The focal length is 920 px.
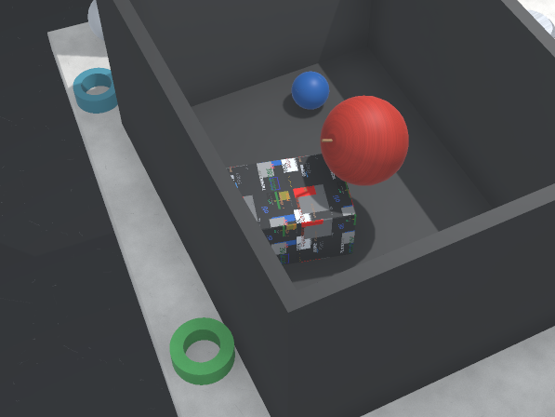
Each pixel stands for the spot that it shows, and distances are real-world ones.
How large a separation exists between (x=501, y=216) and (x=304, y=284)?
0.266m

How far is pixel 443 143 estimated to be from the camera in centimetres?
94.6

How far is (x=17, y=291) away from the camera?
72.64 inches

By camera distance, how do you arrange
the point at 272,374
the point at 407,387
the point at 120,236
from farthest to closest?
the point at 120,236 → the point at 407,387 → the point at 272,374

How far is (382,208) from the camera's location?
89.9 centimetres

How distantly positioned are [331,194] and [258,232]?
0.740 ft

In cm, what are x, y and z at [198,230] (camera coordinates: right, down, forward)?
(-6.6, 1.8, 77.4)

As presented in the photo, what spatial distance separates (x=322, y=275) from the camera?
2.799 ft

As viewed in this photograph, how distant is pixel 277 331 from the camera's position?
0.628 m

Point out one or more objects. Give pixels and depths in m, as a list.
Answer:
- ball (310, 90): 0.949 m
- box (298, 207): 0.823 m

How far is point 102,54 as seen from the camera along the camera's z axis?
40.79 inches

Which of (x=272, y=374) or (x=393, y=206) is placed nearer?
(x=272, y=374)

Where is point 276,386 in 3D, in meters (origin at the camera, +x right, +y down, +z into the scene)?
(-0.001, 0.135, 0.701)

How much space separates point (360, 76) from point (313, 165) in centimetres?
19.6

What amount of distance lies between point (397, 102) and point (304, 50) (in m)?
0.115

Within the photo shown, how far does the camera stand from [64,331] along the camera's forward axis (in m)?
1.789

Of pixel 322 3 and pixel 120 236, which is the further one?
pixel 322 3

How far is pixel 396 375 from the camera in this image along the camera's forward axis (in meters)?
0.739
